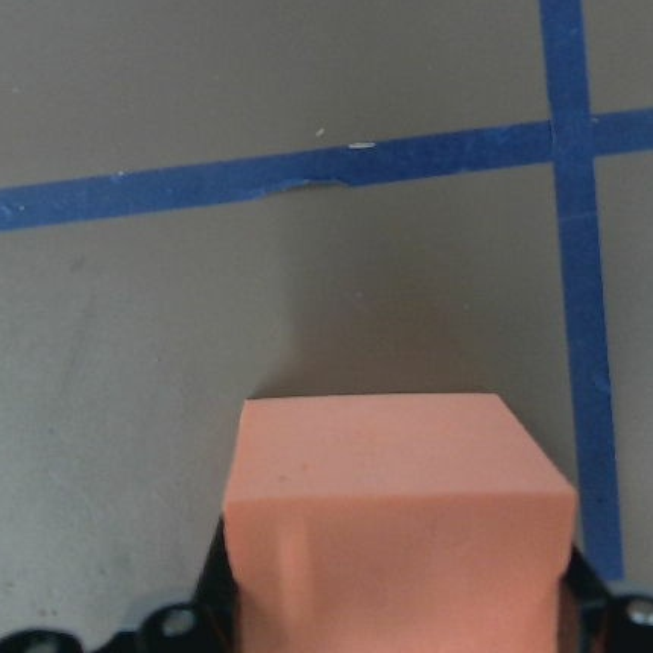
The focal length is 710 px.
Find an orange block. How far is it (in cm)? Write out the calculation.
Pixel: (395, 509)
Endpoints: (225, 523), (574, 523)
Span in pixels = 574 − 225 = 349 px
Physical span ≈ 5.9 cm
Distance from the camera = focal length × physical span / span in pixels = 710 × 5.9 / 349 = 12.0 cm
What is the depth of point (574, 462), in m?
0.179
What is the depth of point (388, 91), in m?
0.165
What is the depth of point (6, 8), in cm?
16.0
